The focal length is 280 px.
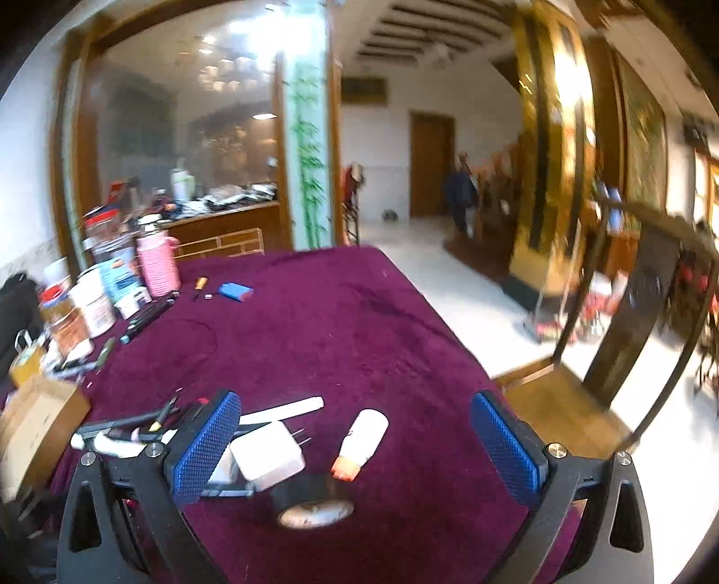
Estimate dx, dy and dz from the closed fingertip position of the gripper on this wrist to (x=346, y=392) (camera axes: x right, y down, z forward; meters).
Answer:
(-0.010, 0.051, 0.153)

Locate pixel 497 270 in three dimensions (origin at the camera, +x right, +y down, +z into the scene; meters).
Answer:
(1.356, -0.371, 2.369)

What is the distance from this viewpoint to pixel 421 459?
8.07 inches

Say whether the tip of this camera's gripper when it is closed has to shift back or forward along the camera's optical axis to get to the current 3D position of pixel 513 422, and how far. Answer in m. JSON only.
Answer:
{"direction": "back", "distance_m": 0.051}

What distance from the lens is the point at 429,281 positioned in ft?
7.68

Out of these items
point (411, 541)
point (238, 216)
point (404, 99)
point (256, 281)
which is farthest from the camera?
point (404, 99)

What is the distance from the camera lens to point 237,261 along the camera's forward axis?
66.8 cm

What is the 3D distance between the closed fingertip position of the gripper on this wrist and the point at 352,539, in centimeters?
12.8

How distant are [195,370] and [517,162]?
3825 millimetres

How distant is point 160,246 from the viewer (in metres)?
0.46

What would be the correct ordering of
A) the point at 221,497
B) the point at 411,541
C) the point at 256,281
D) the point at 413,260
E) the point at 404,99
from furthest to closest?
the point at 404,99 > the point at 413,260 > the point at 256,281 > the point at 221,497 > the point at 411,541

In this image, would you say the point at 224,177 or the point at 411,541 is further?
the point at 224,177

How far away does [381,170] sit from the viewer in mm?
4160

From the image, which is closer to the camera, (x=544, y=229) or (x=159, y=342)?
(x=159, y=342)

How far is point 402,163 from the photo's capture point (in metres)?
4.18

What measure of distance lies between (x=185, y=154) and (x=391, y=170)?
380.1 centimetres

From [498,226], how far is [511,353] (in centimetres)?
198.4

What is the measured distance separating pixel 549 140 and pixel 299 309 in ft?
6.50

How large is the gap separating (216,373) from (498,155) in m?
3.46

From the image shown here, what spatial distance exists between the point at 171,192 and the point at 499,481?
63.63 inches

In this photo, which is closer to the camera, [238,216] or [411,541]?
[411,541]

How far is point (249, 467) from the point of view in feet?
0.58

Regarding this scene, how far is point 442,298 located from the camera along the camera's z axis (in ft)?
6.75

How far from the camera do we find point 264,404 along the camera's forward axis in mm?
268

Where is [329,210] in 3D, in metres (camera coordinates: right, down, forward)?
(-0.130, -0.507, 1.355)

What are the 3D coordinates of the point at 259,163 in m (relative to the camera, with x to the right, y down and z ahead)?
(-0.472, -0.718, 1.167)

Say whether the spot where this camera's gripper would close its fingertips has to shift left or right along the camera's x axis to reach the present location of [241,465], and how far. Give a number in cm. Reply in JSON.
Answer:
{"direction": "left", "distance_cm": 9.0}
